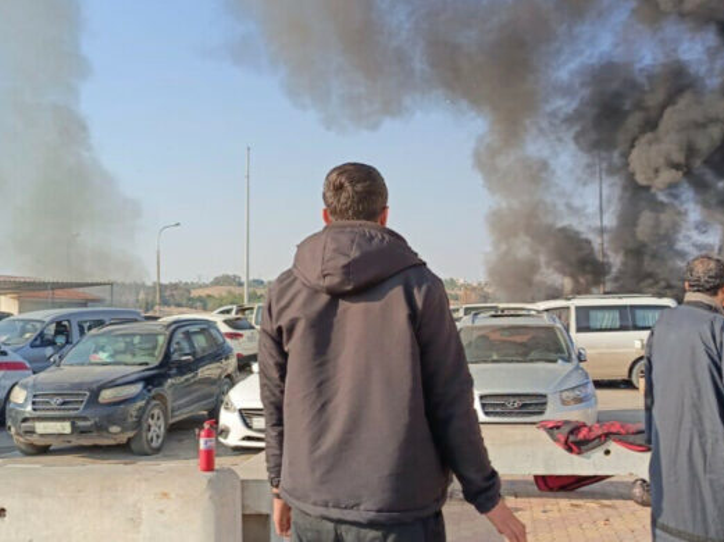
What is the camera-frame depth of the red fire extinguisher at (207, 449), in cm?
425.4
